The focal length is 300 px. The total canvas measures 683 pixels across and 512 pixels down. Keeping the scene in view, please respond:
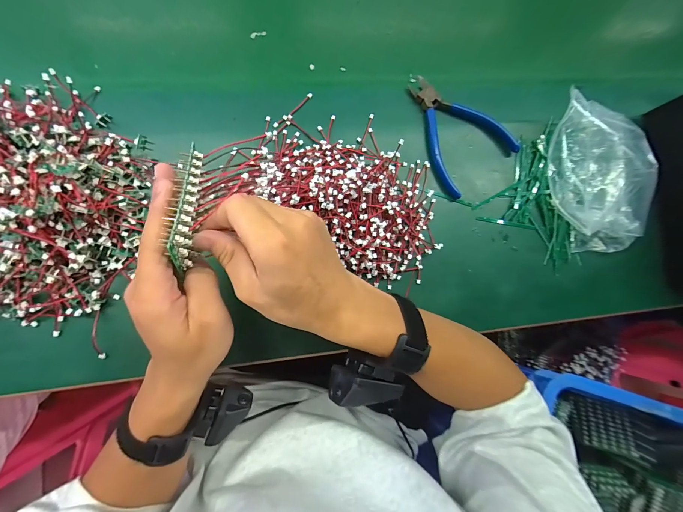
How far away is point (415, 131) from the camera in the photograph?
1.159 feet

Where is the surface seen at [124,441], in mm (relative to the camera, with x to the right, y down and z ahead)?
(-172, 147, 235)

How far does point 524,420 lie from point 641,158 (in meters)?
0.296

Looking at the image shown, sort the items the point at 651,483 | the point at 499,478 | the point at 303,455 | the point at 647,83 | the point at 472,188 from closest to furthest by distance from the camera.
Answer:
the point at 499,478 → the point at 303,455 → the point at 472,188 → the point at 647,83 → the point at 651,483

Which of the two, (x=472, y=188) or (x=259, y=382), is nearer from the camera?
(x=472, y=188)

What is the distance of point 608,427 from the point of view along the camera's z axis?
21.13 inches

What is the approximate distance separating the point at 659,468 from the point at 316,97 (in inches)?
35.25

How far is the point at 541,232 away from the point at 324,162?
276mm

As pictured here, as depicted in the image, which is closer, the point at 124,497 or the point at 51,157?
the point at 124,497

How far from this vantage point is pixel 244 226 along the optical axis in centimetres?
17.9

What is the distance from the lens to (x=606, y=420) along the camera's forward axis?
1.770 feet

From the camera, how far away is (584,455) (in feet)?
1.775

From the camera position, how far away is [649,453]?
58.2 centimetres

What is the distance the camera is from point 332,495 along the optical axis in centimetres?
28.0

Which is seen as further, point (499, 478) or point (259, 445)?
point (259, 445)

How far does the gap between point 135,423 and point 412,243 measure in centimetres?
29.9

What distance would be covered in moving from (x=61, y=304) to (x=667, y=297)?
27.36 inches

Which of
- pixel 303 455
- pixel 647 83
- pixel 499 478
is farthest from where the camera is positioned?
pixel 647 83

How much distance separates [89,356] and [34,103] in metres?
0.261

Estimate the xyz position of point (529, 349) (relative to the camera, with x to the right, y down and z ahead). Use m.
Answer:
(0.444, 0.220, 0.700)

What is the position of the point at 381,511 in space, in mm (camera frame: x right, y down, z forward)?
(35, 225, 262)

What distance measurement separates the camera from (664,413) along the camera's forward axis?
1.414 ft

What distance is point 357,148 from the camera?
0.338 m
